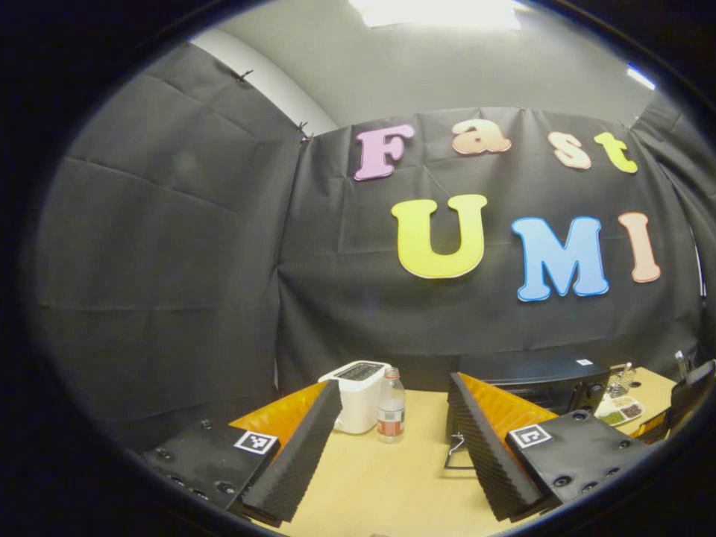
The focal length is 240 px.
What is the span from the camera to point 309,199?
1.082 metres

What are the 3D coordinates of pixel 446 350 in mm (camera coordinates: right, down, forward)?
(291, 314, 719)

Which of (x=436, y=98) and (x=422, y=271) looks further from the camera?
(x=436, y=98)

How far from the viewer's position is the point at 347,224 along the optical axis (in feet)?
3.201

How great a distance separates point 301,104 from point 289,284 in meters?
2.318

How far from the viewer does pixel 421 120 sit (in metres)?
0.990

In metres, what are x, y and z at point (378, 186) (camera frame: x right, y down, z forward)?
(0.081, -0.404, 0.971)

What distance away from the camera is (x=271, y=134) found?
1021 millimetres

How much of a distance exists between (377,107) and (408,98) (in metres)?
0.398

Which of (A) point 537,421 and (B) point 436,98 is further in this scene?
(B) point 436,98

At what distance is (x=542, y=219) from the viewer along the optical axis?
63.6 centimetres

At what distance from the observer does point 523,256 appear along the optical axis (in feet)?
2.135

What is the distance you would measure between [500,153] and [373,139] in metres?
0.638

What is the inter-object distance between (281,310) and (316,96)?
2744mm

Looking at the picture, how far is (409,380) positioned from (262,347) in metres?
0.569

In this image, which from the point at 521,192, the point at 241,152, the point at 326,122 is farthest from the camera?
the point at 326,122

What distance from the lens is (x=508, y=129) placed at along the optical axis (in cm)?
75.8

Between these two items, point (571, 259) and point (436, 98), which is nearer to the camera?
point (571, 259)

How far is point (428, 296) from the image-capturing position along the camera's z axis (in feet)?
2.513

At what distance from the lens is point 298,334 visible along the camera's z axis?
951 millimetres

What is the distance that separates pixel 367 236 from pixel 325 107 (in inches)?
100.62

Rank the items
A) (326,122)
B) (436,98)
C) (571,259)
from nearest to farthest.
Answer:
(571,259)
(436,98)
(326,122)

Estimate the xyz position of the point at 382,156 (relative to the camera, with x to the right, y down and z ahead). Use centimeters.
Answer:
(10.4, -60.5, 101.5)
